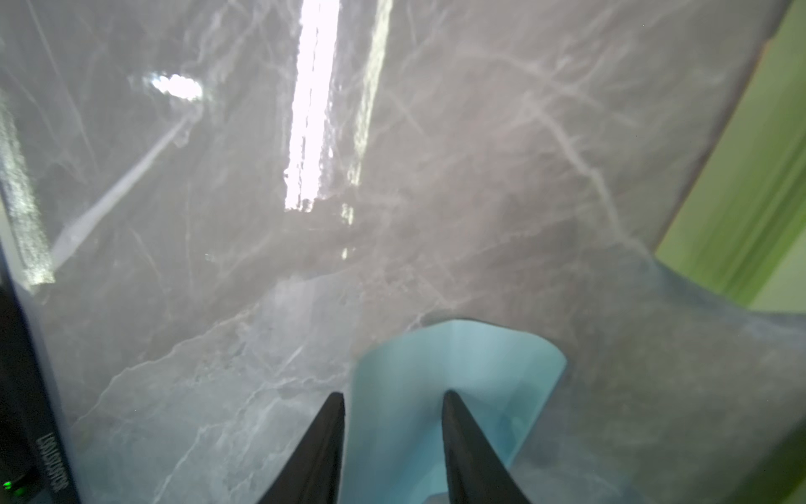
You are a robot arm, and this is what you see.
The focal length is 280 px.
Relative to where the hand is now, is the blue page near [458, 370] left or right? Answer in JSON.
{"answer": "right"}

